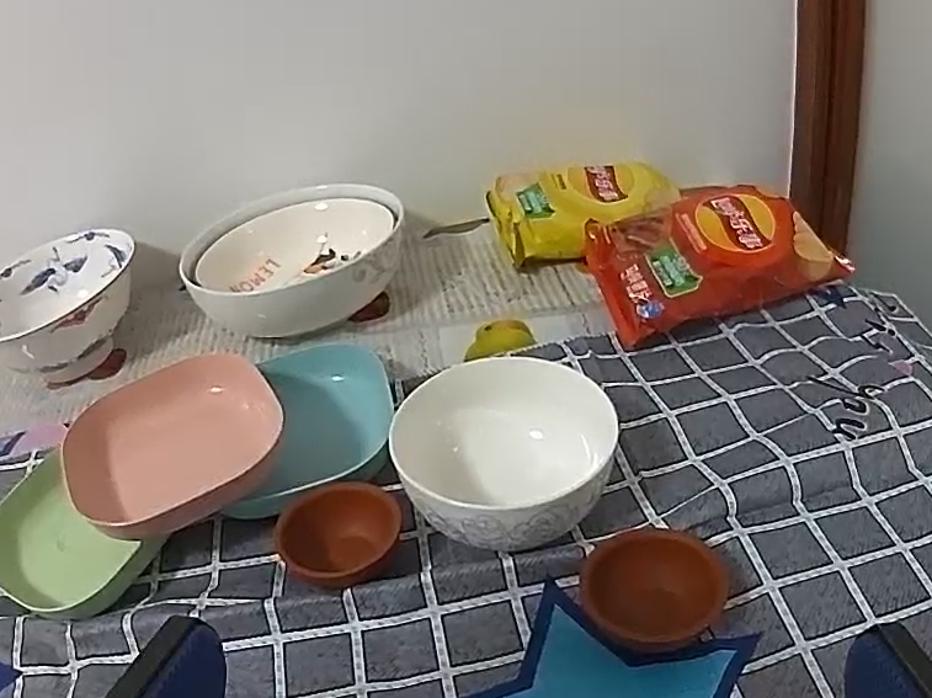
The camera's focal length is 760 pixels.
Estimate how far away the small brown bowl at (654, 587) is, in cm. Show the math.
Real size ~ 7.2 cm
Edges: (580, 590), (728, 590)
Size in the image = 728 - 580 = 148 px
Depth = focal length * real size / size in the image = 760 * 7.2 / 148 = 37.0 cm
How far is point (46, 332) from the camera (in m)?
0.51
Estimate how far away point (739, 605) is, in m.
0.37
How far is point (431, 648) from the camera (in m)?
0.37
